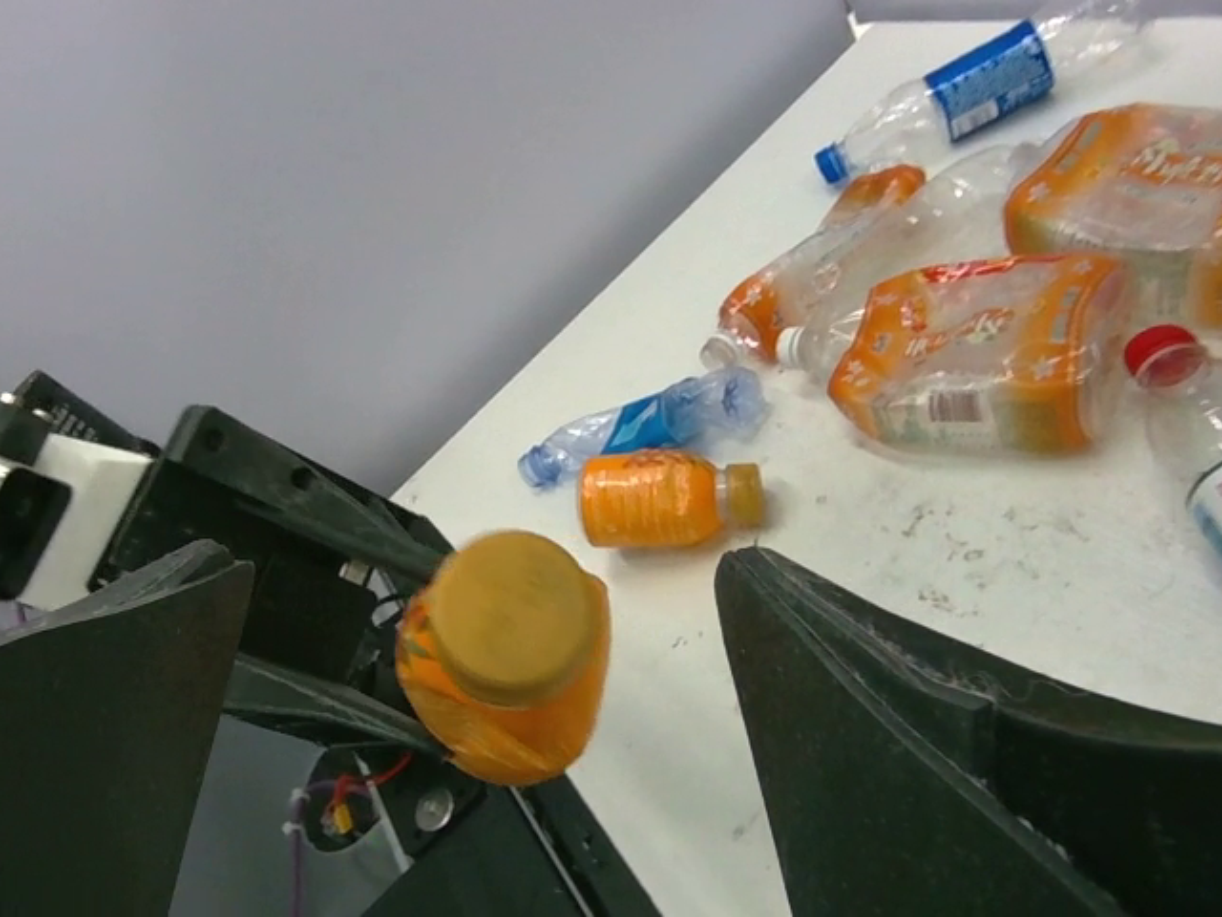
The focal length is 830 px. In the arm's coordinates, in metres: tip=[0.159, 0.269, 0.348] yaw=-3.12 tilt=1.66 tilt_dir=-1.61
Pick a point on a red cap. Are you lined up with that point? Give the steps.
Red cap: at (1158, 339)
Going straight down, the gripper lands: below the image
Offset right in the image ≈ 0.208 m
Offset up in the image ≈ 0.253 m
Image right, in the arm's axes = (cos(yaw), sin(yaw)) = (cos(-3.12), sin(-3.12)) = (-1.000, -0.022)
Image up, in the arm's axes = (-sin(yaw), cos(yaw)) = (0.022, -1.000)
Move = offset right * image right + offset up * image up = 0.208 * (-1.000, -0.022) + 0.253 * (0.022, -1.000) = (-0.202, -0.258) m
Goal = tip + move = (0.159, 0.269) + (-0.202, -0.258) = (-0.043, 0.011) m
Distance to move = sqrt((-0.202)^2 + (-0.258)^2) = 0.328 m
Lined up (within 0.02 m)? 0.328 >= 0.02, so no
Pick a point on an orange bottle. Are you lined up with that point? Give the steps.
Orange bottle: at (661, 501)
Going straight down, the gripper lands: below the image
Offset right in the image ≈ -0.069 m
Offset up in the image ≈ 0.277 m
Image right, in the arm's axes = (cos(yaw), sin(yaw)) = (cos(-3.12), sin(-3.12)) = (-1.000, -0.022)
Image up, in the arm's axes = (-sin(yaw), cos(yaw)) = (0.022, -1.000)
Move = offset right * image right + offset up * image up = -0.069 * (-1.000, -0.022) + 0.277 * (0.022, -1.000) = (0.075, -0.275) m
Goal = tip + move = (0.159, 0.269) + (0.075, -0.275) = (0.234, -0.006) m
Distance to move = sqrt(0.075^2 + (-0.275)^2) = 0.285 m
Lined up (within 0.02 m)? 0.285 >= 0.02, so no
